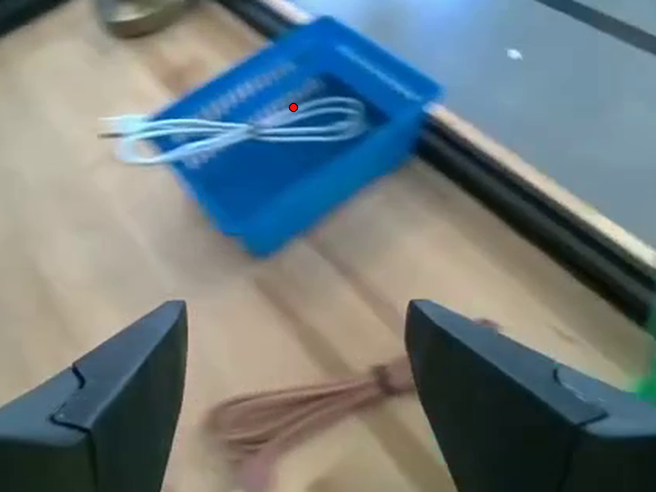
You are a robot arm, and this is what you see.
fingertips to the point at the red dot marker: 0.282 m
